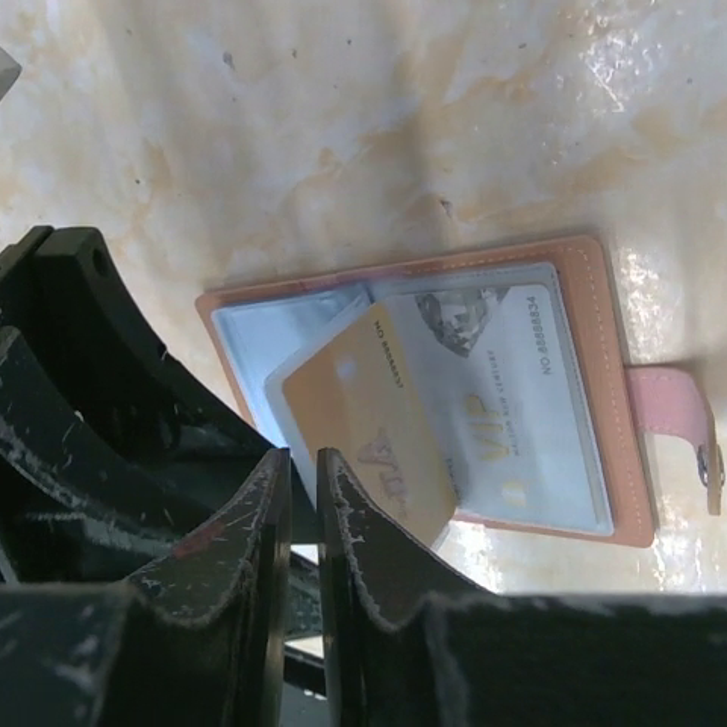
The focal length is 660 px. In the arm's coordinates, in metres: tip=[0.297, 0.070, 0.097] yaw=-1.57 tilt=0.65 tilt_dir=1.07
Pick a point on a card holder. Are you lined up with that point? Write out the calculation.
Card holder: at (639, 400)
Going straight down, the gripper lands at: (453, 314)
Gap right in the image ≈ 0.058 m
Gap up in the image ≈ -0.011 m
Image right, in the arm's axes = (cos(yaw), sin(yaw)) = (cos(-1.57), sin(-1.57)) = (0.001, -1.000)
Image up, in the arm's axes = (-sin(yaw), cos(yaw)) = (1.000, 0.001)
Move = gap right × image right + gap up × image up = 0.058 × (0.001, -1.000) + (-0.011) × (1.000, 0.001) = (-0.011, -0.058) m
Goal = tip + move = (0.297, 0.070) + (-0.011, -0.058) = (0.286, 0.012) m
Length of the move = √((-0.011)² + (-0.058)²) = 0.059 m
Lined up (within 0.02 m)? 0.059 ≥ 0.02, so no
